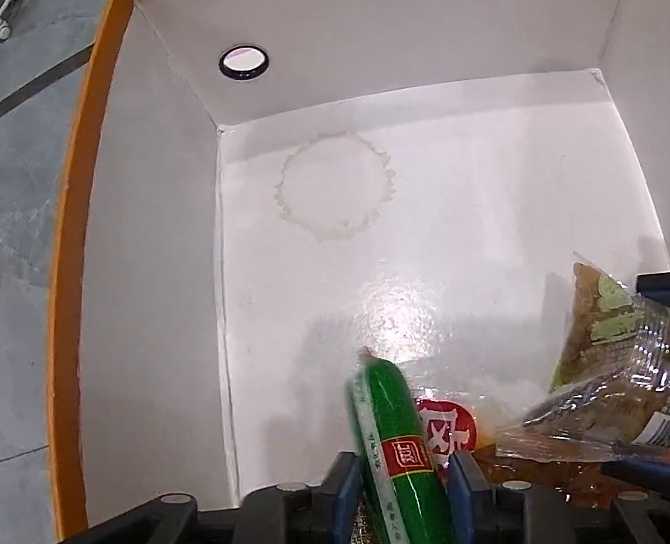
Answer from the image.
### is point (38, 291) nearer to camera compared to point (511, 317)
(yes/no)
No.

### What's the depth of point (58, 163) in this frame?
Around 87.7 cm.

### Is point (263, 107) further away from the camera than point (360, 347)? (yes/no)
Yes.

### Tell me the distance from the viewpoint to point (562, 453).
About 13.3 cm from the camera.

